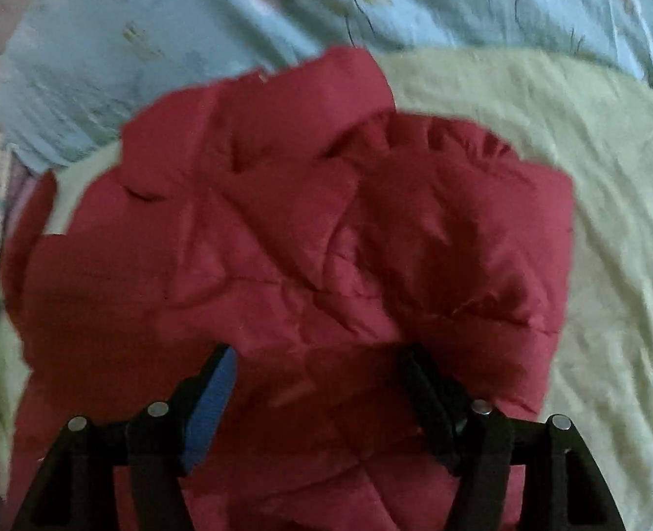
What's the distance to the surface at 259,70 from the camera position?
A. 209 millimeters B. 358 millimeters
Answer:
A. 209 millimeters
In this picture, how far from the camera is the surface at 369,124?
A. 182 millimeters B. 384 millimeters
Answer:
A. 182 millimeters
So how far away from us is the surface at 110,99 in this picture?
A. 293 millimeters B. 150 millimeters
Answer:
A. 293 millimeters
the depth at the surface at 441,345?
A. 108 millimeters B. 61 millimeters
Answer:
A. 108 millimeters
Between the surface at 259,70 and the surface at 243,396, how far is it?
A. 240 millimeters B. 766 millimeters C. 429 millimeters
Answer:
A. 240 millimeters
Which sits closer to the camera, the surface at 390,391 or the surface at 72,176, in this frame?
A. the surface at 72,176 B. the surface at 390,391
Answer:
B. the surface at 390,391
